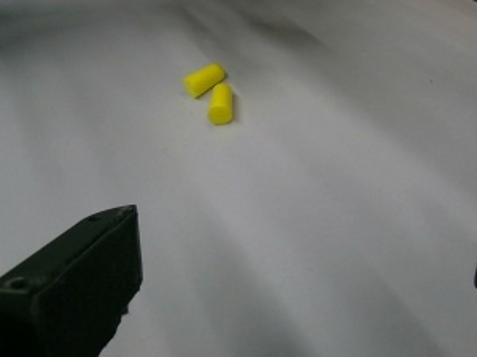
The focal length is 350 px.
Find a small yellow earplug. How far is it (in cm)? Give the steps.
Location: (207, 76)
Edge pixels: (186, 89), (223, 70)
Apparent span = √((223 - 186)² + (89 - 70)²) = 42 px
Physical span ≈ 2.5 cm
Depth = focal length · physical span / apparent span = 350 · 2.5 / 42 = 20.8 cm
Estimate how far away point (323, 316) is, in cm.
12.3
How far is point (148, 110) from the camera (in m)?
0.200
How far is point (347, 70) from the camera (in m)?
0.198
